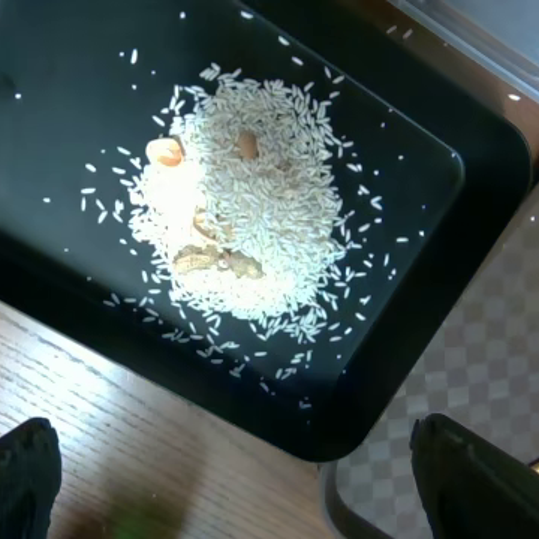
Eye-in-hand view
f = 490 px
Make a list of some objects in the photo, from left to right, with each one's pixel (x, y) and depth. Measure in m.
- brown nut: [168, 151], 0.244 m
- brown nut: [192, 258], 0.253 m
- brown nut: [205, 232], 0.251 m
- brown nut: [241, 265], 0.256 m
- brown nut: [247, 142], 0.246 m
- white rice pile: [256, 153], 0.247 m

